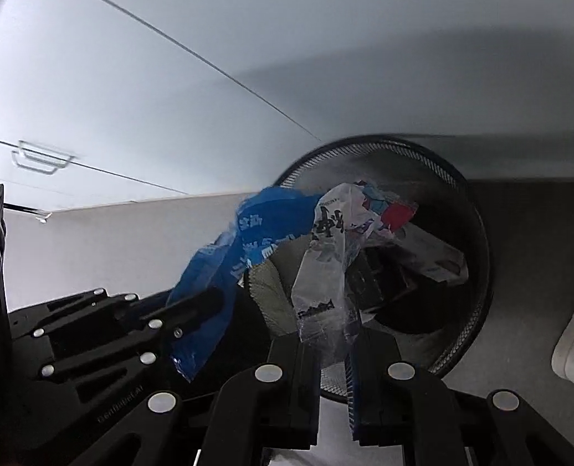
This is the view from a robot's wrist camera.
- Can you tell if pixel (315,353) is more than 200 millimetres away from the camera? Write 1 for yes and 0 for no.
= 0
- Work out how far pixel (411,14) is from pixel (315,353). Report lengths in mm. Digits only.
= 157
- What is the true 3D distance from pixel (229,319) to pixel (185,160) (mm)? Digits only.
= 312
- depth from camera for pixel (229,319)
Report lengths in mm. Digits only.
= 194
